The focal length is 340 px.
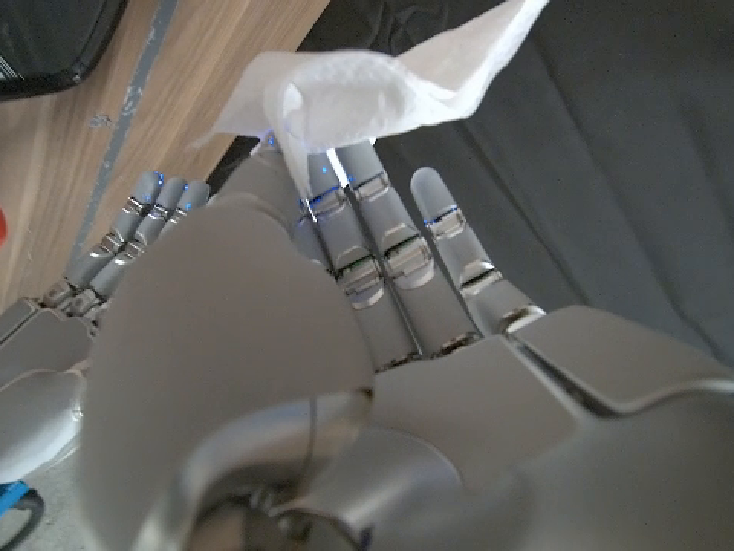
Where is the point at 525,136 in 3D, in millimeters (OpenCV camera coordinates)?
(212, -171, 471)

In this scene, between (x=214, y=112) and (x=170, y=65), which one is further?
(x=214, y=112)

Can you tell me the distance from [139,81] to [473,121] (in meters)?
0.394

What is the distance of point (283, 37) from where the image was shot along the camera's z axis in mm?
456

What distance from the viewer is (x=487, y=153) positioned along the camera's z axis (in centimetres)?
49.7

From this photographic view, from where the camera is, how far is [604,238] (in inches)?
19.80

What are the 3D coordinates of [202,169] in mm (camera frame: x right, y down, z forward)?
(-303, -179, 619)

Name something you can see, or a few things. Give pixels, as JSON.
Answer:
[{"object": "cloth", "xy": [363, 83]}]

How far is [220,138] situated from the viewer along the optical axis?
0.571 meters

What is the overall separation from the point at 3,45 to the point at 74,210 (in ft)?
0.844

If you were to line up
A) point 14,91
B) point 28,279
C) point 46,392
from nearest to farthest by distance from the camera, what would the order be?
point 46,392, point 14,91, point 28,279

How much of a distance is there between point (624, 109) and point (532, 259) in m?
0.210

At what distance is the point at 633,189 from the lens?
461mm

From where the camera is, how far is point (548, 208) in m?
0.508

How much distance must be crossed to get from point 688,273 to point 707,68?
242 mm

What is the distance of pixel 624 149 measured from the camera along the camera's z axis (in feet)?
1.453

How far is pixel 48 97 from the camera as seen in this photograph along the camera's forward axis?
0.805ft

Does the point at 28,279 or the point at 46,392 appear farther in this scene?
the point at 28,279
